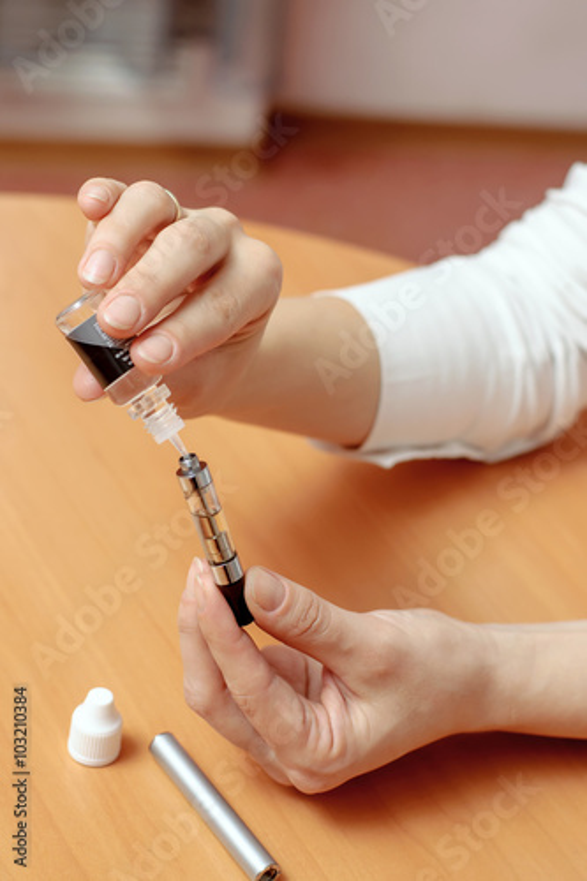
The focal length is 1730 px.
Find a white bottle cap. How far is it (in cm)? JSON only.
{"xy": [96, 730], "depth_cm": 64.9}
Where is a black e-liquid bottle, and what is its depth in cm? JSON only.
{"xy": [120, 370], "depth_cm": 62.5}
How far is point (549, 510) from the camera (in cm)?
79.3
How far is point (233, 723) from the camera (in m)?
0.657
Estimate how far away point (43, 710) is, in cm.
67.6
